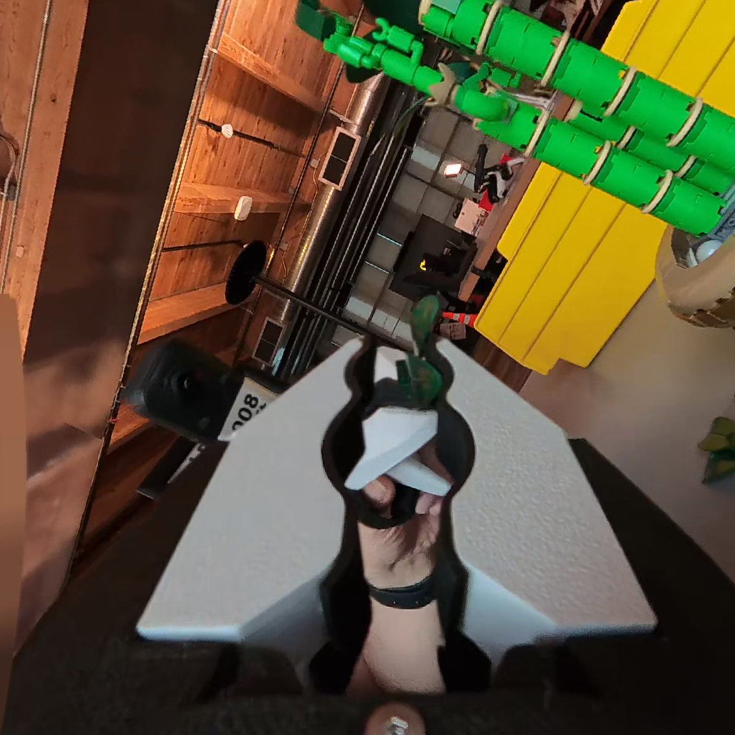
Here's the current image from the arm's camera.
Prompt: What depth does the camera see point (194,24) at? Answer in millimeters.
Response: 2637 mm

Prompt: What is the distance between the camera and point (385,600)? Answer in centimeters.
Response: 29.4 cm

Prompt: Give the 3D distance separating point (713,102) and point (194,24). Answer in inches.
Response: 117.5 in

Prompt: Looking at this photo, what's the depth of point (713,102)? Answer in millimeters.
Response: 295 mm

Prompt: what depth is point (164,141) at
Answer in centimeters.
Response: 284.7 cm

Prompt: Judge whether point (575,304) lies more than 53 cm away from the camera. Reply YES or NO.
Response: NO

